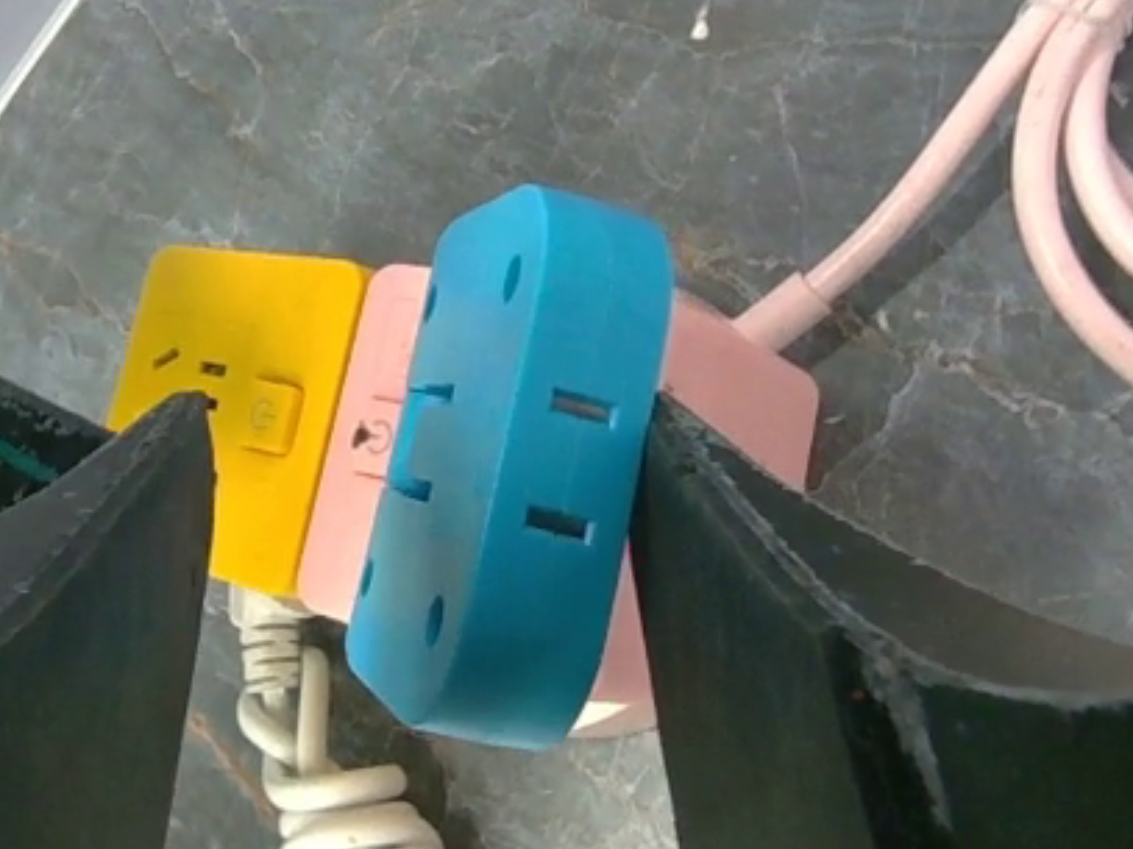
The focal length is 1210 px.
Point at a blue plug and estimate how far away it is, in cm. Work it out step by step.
Pixel: (530, 388)
Edges: (453, 736), (576, 196)
Apparent span = sqrt((576 - 453)^2 + (736 - 196)^2) = 554 px
Physical span: about 6.0 cm
Distance = focal length * physical span / apparent span = 1210 * 6.0 / 554 = 13.1 cm
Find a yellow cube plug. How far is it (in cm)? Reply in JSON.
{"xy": [243, 315], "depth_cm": 22.0}
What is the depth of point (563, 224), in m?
0.134
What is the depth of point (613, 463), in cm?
12.9
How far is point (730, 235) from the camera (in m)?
0.265
